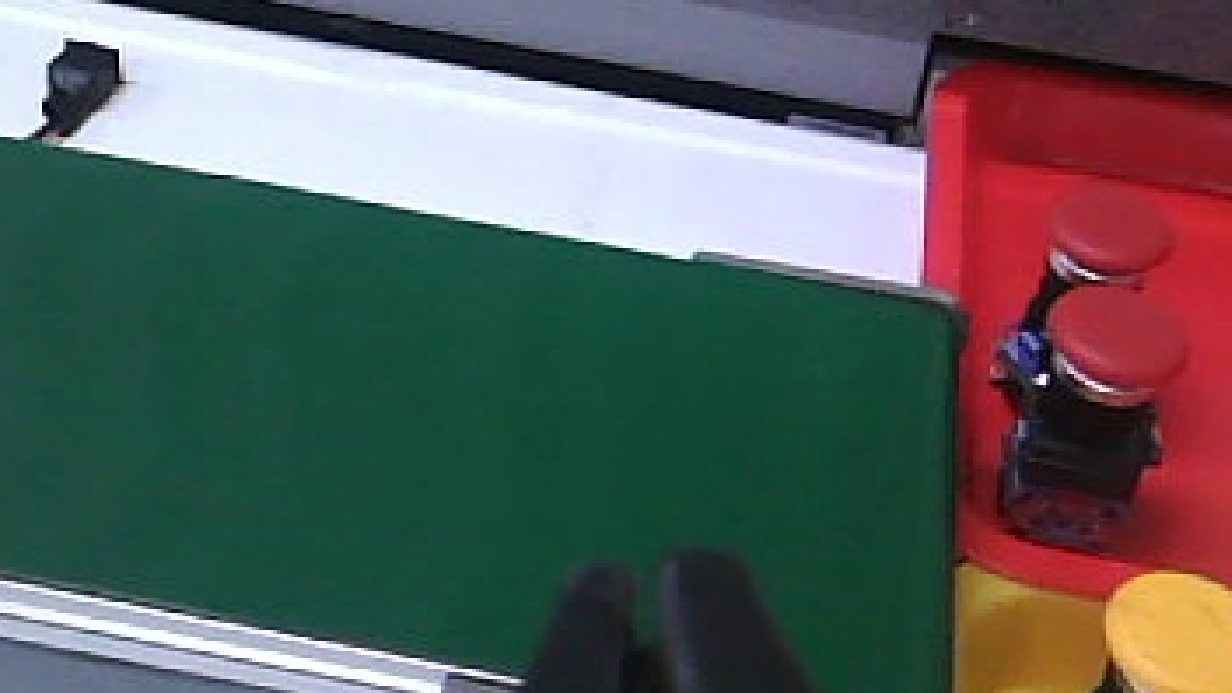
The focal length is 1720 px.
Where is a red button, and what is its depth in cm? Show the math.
Pixel: (1107, 229)
Endpoints: (1051, 229), (1170, 229)
Size in the image = 1170 - 1051 = 119 px
Real size ≈ 3.6 cm
Distance = focal length · real size / size in the image = 1720 · 3.6 / 119 = 52.0 cm
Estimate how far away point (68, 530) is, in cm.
39.1
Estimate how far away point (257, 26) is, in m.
0.682
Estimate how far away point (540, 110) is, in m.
0.655
